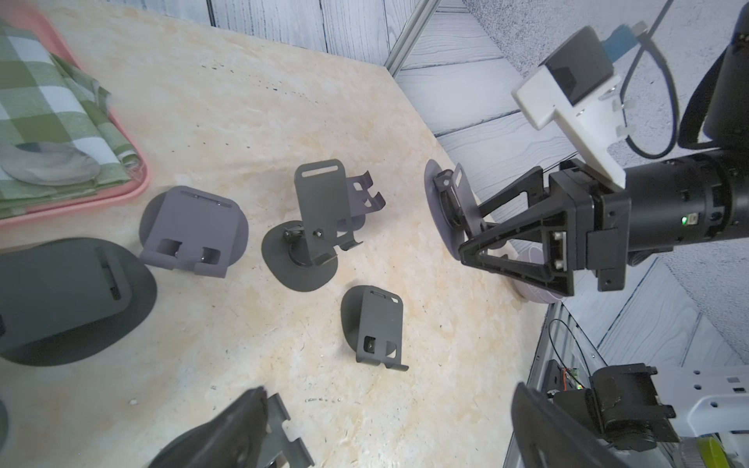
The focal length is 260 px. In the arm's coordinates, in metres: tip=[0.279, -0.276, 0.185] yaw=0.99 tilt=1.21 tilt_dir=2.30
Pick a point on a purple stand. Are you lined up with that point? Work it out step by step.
Purple stand: pixel (435, 190)
Going straight down, the gripper lands at: (262, 432)
Offset right in the image ≈ 0.060 m
Offset up in the image ≈ 0.152 m
Image right, in the arm's axes = (cos(yaw), sin(yaw)) = (cos(0.99), sin(0.99)) = (0.549, 0.836)
Image up, in the arm's axes = (-sin(yaw), cos(yaw)) = (-0.836, 0.549)
Move = offset right · image right + offset up · image up = 0.060 · (0.549, 0.836) + 0.152 · (-0.836, 0.549) = (-0.094, 0.134) m
Target = tip + move = (0.279, -0.276) + (-0.094, 0.134) = (0.185, -0.142) m
Distance to move = √((-0.094)² + 0.134²) = 0.164 m
Lined up (within 0.02 m)? 0.164 ≥ 0.02, so no
